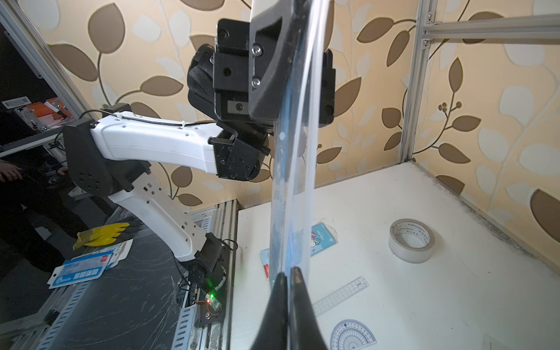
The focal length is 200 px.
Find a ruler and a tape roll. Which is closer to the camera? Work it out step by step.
Ruler: pixel (348, 289), depth ≈ 46.0 cm
Tape roll: pixel (411, 236), depth ≈ 51.8 cm
Comparison: 46.0 < 51.8
Answer: ruler
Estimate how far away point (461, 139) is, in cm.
58.2
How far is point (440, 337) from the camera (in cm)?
36.0
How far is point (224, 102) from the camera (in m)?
0.16
